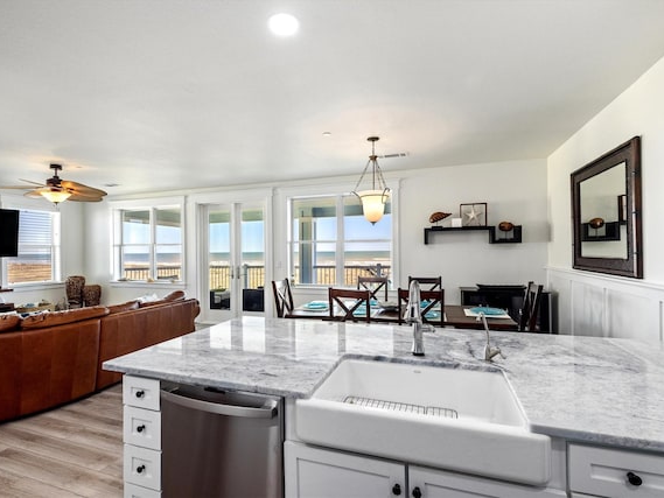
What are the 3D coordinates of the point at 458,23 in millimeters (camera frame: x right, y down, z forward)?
(644, -1155, 1855)

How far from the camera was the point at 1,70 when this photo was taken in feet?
7.16

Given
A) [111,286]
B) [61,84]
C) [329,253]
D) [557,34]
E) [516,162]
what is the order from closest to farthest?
[557,34] → [61,84] → [516,162] → [329,253] → [111,286]

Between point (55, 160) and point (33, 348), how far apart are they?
259cm

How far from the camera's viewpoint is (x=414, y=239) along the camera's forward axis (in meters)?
5.22

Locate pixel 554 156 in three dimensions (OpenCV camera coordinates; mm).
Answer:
(2697, -1118, 4424)

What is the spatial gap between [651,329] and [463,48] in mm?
2231

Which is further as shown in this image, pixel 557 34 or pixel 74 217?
pixel 74 217

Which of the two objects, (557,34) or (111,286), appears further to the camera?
(111,286)

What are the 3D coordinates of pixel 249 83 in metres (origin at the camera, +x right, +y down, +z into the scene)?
(-0.57, -1.14, 2.45)

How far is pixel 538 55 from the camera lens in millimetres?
2179

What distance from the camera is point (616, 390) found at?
1179 mm

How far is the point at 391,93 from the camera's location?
2648 mm

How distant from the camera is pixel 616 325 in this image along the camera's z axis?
117 inches

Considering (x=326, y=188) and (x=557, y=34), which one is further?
(x=326, y=188)

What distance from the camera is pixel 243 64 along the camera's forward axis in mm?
2204

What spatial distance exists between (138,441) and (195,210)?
545cm

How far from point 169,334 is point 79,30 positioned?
10.3ft

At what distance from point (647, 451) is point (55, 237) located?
8.44m

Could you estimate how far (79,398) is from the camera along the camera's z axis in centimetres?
317

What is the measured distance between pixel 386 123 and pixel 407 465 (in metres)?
2.84

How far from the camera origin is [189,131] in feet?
11.1

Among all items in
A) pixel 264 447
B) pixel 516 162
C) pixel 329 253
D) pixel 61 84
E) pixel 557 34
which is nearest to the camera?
pixel 264 447
